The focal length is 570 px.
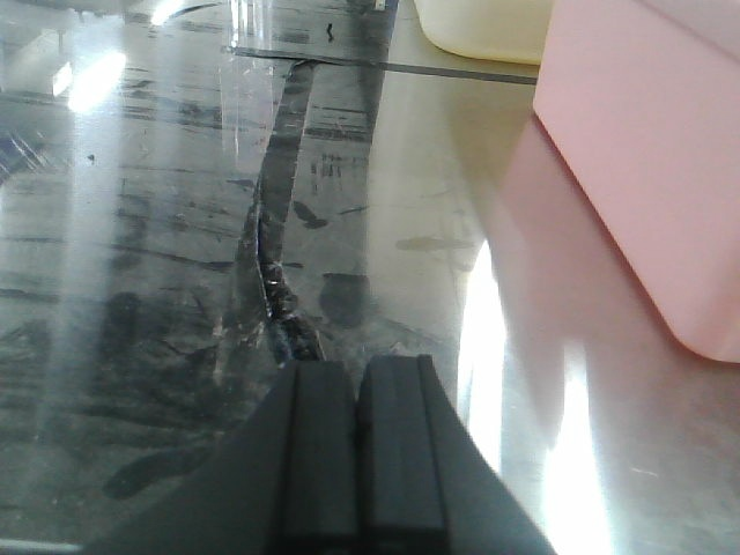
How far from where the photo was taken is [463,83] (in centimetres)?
42.1

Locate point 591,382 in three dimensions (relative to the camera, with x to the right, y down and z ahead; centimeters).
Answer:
(8.3, 4.6, 20.4)

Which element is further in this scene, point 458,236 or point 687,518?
point 458,236

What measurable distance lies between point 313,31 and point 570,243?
30.6 centimetres

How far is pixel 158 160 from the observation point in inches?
11.39

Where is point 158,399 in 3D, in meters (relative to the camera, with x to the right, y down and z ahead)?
(-0.062, 0.046, 0.179)

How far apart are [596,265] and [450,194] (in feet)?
0.255

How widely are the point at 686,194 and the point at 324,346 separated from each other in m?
0.146

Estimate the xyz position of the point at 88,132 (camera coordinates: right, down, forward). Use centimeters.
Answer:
(-14.2, -6.4, 30.4)

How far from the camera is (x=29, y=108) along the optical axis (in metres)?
0.318

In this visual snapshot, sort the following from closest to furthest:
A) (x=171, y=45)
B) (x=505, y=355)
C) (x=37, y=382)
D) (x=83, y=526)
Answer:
1. (x=83, y=526)
2. (x=37, y=382)
3. (x=505, y=355)
4. (x=171, y=45)

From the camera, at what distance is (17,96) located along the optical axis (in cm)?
32.6

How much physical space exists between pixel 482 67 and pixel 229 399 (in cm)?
36.0

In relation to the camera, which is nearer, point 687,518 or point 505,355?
point 687,518

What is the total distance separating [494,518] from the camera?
6.5 cm

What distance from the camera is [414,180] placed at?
0.990 ft

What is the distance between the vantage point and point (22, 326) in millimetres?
194

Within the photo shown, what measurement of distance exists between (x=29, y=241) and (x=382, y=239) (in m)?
0.144

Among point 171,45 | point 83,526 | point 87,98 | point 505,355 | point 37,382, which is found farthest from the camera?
point 171,45

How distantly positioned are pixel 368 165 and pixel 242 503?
0.841 feet

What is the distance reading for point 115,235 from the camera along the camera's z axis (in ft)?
0.780

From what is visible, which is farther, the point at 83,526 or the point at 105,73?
the point at 105,73

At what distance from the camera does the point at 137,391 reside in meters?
0.180
